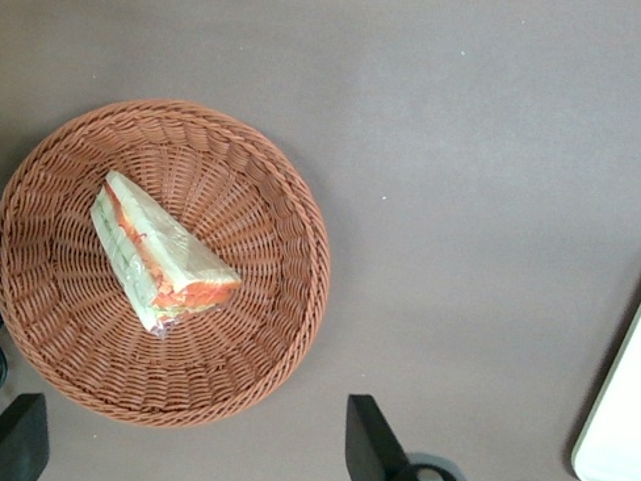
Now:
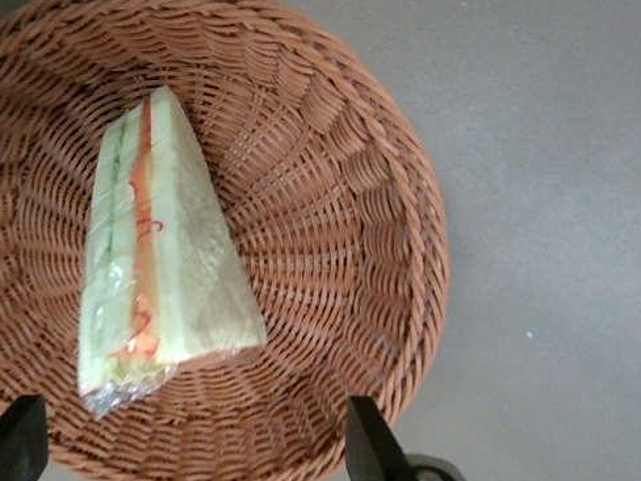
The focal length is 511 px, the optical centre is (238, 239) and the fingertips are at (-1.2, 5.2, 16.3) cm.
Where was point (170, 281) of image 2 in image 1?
[162, 254]
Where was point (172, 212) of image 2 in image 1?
[147, 225]
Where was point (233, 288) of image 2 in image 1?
[203, 254]
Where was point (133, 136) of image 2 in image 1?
[107, 204]
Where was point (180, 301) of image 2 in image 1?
[172, 260]
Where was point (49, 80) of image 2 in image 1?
[46, 201]
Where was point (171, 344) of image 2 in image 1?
[178, 280]
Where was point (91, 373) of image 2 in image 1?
[148, 318]
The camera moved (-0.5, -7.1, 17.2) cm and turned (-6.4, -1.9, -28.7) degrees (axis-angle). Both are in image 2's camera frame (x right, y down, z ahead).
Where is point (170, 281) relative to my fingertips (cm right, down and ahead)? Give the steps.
Same point in image 1: (162, 254)
Lens distortion: small
Corrected for the turn = (162, 254) rotated by (6.4, 1.9, 28.7) degrees = (194, 165)
Parallax in y = 165 − 281 = -116 px
Pixels from centre = 165 − 239 = -74 px
Depth = (focal length × move down − pixels from centre × move ahead) ÷ parallax = (511 × (-7.1) − (-74) × 17.2) ÷ (-116) = (-3628.1 − (-1272.8)) ÷ (-116) = -2355.3 ÷ (-116) = 20.3 cm
Right of the camera = (x − centre x) × depth ÷ focal length = (170 − 238) × 20.3 ÷ 511 = -2.7 cm
Down from the camera = (y − centre y) × depth ÷ focal length = (281 − 239) × 20.3 ÷ 511 = 1.7 cm
From the fingertips = (right, down, depth) − fingertips = (-2.7, 1.7, 20.3) − (-1.2, 5.2, 16.3) = (-1.5, -3.5, 4.0) cm
Between the fingers? no
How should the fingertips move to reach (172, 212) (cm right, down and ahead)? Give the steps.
Same point in image 1: (147, 225)
Lens distortion: small
Corrected for the turn = (147, 225) rotated by (6.4, 1.9, 28.7) degrees = (195, 132)
Parallax in y = 132 − 212 = -80 px
Pixels from centre = 132 − 239 = -107 px
Depth = (focal length × move down − pixels from centre × move ahead) ÷ parallax = (511 × (-7.1) − (-107) × 17.2) ÷ (-80) = (-3628.1 − (-1840.4)) ÷ (-80) = -1787.7 ÷ (-80) = 22.3 cm
Right of the camera = (x − centre x) × depth ÷ focal length = (172 − 238) × 22.3 ÷ 511 = -2.9 cm
Down from the camera = (y − centre y) × depth ÷ focal length = (212 − 239) × 22.3 ÷ 511 = -1.2 cm
From the fingertips = (right, down, depth) − fingertips = (-2.9, -1.2, 22.3) − (-1.2, 5.2, 16.3) = (-1.7, -6.4, 6.0) cm
Between the fingers? no
